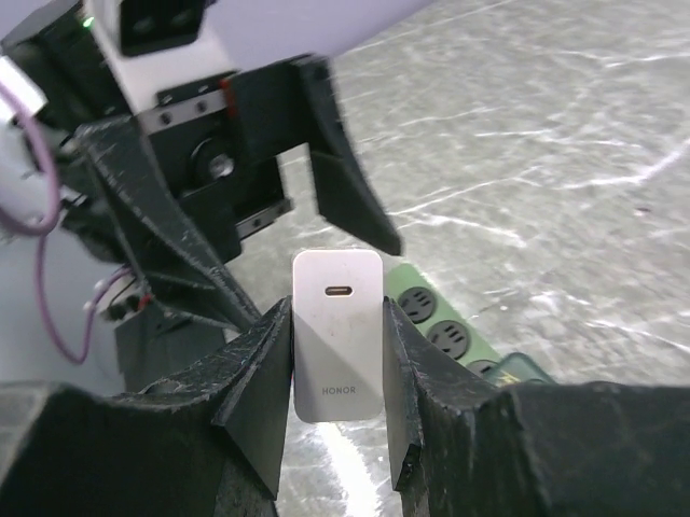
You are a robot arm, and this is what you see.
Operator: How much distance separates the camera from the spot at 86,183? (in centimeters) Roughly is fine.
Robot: I'd say 31 centimeters.
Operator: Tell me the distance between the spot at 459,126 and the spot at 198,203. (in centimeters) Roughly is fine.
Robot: Estimated: 39 centimeters.
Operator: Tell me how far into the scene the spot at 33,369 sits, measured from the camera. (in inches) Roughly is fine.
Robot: That's 20 inches.
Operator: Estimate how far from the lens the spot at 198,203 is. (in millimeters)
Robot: Close to 229 millimeters.
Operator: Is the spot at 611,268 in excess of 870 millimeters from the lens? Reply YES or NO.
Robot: NO.
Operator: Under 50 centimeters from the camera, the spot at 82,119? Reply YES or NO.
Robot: YES.
